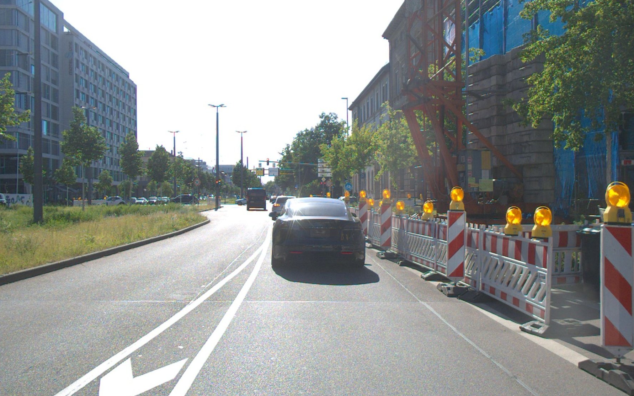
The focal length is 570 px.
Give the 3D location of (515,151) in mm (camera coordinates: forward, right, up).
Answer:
(15368, 5323, 1183)

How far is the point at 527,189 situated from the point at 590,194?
6.85 feet

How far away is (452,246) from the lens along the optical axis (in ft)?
30.6

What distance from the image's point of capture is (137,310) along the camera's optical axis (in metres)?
7.57

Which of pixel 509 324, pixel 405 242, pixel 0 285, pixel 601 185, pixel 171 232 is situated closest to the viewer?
pixel 509 324

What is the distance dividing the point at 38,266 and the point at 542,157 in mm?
11854

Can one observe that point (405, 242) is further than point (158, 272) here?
Yes

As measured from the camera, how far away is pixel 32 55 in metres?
24.1

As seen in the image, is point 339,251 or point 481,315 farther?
point 339,251

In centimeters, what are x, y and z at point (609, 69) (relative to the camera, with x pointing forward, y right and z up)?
(1033, 528, 221)

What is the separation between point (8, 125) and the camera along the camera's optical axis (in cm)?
1973

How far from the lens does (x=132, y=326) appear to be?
6692 millimetres

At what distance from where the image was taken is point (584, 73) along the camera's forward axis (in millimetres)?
10660

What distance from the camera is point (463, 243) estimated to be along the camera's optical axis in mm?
9289

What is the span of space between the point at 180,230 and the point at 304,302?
1485 centimetres

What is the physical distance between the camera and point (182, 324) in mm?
6861

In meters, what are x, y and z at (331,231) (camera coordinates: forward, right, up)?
(11.21, 0.28, -0.62)

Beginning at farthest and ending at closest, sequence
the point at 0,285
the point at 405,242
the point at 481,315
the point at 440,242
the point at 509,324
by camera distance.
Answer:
the point at 405,242 → the point at 440,242 → the point at 0,285 → the point at 481,315 → the point at 509,324

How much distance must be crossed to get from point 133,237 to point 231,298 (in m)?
9.39

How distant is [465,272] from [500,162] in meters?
7.70

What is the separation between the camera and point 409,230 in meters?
12.9

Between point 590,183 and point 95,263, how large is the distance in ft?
42.7
